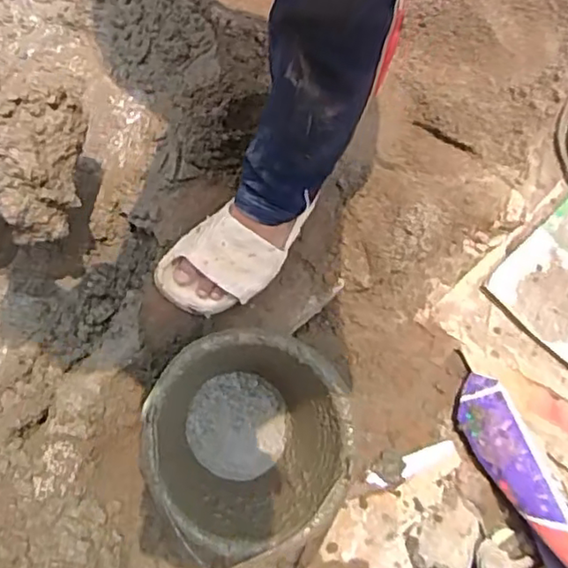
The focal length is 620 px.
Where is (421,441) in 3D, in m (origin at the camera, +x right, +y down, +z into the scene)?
(0.188, 0.223, 0.960)

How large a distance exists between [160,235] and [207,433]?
0.296 m

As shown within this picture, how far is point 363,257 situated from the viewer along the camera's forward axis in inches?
38.35

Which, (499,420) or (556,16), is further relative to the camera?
(556,16)

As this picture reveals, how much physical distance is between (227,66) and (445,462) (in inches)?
26.51

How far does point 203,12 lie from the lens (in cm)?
99.9

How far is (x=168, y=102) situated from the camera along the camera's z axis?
988 mm

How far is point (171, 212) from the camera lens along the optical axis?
0.927m

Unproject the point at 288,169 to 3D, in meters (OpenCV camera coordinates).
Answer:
(0.003, -0.142, 0.772)

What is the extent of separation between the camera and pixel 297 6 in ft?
1.721

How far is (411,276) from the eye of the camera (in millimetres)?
1020

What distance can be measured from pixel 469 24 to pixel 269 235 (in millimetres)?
500

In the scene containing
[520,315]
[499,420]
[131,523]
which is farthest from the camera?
[520,315]

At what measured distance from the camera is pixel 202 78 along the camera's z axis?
37.80 inches

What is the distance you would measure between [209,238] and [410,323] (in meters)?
0.355

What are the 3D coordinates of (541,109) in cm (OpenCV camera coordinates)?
(40.6, -28.5, 106.9)

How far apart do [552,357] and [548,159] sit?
1.038 feet

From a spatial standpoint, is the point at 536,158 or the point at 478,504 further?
the point at 536,158

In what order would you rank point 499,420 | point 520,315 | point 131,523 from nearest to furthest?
1. point 131,523
2. point 499,420
3. point 520,315

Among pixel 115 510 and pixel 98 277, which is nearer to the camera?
pixel 115 510

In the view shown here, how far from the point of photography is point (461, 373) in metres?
0.999

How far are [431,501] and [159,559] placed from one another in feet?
1.288

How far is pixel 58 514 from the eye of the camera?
77.3 cm
